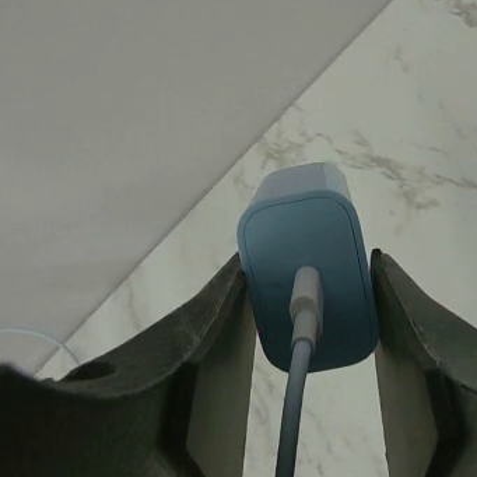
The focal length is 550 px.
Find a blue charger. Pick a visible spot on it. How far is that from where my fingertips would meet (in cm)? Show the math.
Where the fingertips would meet: pixel (314, 265), depth ~ 14.9 cm
Blue charger: pixel (301, 218), depth ~ 12.4 cm
Ahead = object depth - fingertip depth = 12.4 - 14.9 = -2.5 cm
Right of the fingertips ~ -0.3 cm
Down from the fingertips ~ -1.4 cm
Total distance = sqrt(ahead**2 + right**2 + down**2) = sqrt((-2.5)**2 + (-0.3)**2 + (-1.4)**2) = 2.9 cm
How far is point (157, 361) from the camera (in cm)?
7.9
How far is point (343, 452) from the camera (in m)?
0.32
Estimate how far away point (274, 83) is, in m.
0.37
